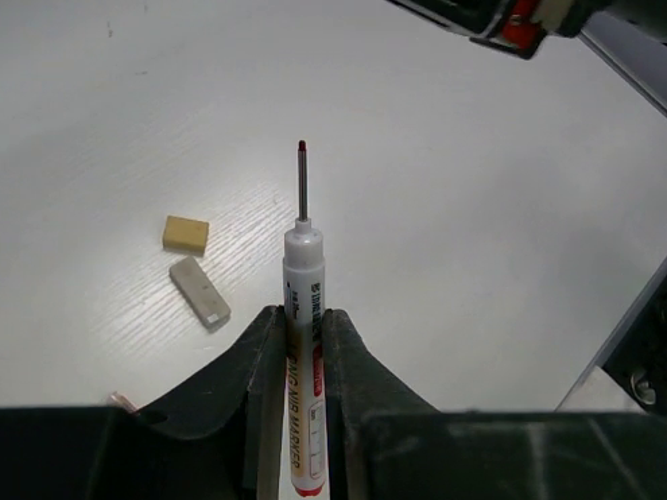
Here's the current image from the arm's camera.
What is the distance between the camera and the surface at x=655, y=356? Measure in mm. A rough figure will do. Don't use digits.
Four hundred seventy-three millimetres

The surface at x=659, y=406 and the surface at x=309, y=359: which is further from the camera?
The surface at x=659, y=406

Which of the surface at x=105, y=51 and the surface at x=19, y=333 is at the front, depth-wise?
The surface at x=19, y=333

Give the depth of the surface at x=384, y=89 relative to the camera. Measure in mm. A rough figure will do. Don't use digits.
Five hundred thirty-two millimetres

